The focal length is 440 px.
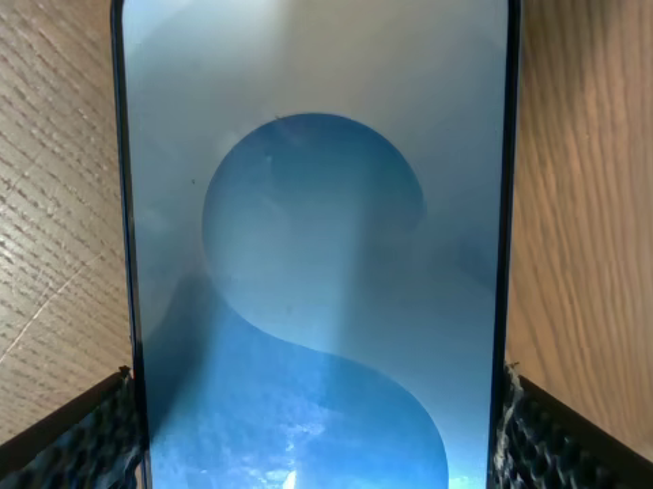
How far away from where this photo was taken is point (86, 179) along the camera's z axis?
12.0 cm

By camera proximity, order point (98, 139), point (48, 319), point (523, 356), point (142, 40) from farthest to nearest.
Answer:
1. point (523, 356)
2. point (48, 319)
3. point (98, 139)
4. point (142, 40)

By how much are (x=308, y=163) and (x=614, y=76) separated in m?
0.148

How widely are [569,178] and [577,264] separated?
56mm

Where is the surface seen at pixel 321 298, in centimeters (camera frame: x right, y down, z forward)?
(-0.1, 1.0, 8.3)

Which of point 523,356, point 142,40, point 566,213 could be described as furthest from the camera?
point 523,356

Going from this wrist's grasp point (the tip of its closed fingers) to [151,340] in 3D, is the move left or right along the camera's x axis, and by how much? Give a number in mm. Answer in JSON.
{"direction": "left", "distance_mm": 32}

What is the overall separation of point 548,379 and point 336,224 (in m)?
0.252

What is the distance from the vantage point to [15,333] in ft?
0.446

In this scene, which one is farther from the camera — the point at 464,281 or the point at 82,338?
the point at 82,338

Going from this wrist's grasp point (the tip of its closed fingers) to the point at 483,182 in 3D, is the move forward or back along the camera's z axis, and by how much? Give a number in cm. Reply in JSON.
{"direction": "back", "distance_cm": 1.7}

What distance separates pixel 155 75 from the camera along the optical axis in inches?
2.89

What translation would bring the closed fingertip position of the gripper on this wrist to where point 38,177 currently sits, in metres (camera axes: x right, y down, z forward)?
(-0.074, -0.052, 0.020)

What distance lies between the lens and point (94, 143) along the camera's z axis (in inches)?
4.54

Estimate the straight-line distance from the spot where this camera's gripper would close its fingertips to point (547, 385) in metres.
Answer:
0.235

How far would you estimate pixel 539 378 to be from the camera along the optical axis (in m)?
0.268

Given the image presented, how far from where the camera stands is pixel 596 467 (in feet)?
0.216

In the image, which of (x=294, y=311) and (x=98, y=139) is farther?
(x=98, y=139)

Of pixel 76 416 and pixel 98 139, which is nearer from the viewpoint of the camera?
pixel 76 416

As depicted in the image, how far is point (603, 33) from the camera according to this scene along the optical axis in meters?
0.152

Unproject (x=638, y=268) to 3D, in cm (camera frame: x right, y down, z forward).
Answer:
(17.0, 1.3, 24.0)

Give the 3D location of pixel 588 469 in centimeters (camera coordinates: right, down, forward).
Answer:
(4.0, 3.5, 6.8)

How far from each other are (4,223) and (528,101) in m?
0.170

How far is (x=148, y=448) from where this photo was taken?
0.091 m

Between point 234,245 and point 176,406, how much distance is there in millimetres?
36

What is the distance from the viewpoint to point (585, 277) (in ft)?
0.745
